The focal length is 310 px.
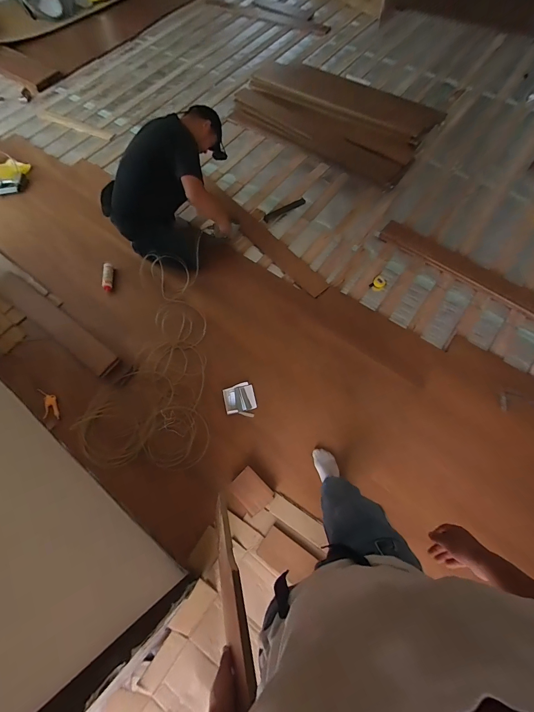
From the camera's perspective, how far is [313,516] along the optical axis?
1.316m

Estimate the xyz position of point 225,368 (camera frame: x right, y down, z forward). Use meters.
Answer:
(-0.228, 0.070, 1.695)

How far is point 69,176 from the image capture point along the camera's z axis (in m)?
2.016

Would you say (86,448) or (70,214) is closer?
(86,448)

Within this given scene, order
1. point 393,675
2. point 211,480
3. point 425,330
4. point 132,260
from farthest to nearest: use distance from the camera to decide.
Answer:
point 132,260 → point 425,330 → point 211,480 → point 393,675

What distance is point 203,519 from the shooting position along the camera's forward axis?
141.7cm

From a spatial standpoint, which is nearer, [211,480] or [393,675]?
[393,675]

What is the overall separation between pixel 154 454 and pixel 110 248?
4.136ft

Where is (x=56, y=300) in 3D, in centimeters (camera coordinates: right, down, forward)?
(-120.9, -32.0, 178.1)

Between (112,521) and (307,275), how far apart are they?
5.172ft

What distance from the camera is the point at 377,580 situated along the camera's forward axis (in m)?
0.391

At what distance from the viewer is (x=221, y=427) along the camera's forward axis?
150.1cm

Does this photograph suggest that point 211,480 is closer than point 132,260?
Yes

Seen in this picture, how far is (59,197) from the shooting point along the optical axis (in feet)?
6.570

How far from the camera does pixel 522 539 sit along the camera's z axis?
1.250m

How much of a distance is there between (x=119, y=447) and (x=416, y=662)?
1507 mm

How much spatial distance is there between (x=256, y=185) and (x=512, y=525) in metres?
2.375

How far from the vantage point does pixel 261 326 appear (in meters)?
1.720

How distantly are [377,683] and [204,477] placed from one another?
1.340 meters

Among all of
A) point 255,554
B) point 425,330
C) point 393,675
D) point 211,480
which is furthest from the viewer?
point 425,330

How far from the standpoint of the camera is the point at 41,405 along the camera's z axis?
1545 millimetres

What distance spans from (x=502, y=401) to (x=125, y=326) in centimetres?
191.4

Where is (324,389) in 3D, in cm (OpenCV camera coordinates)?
(29.4, 16.9, 158.1)
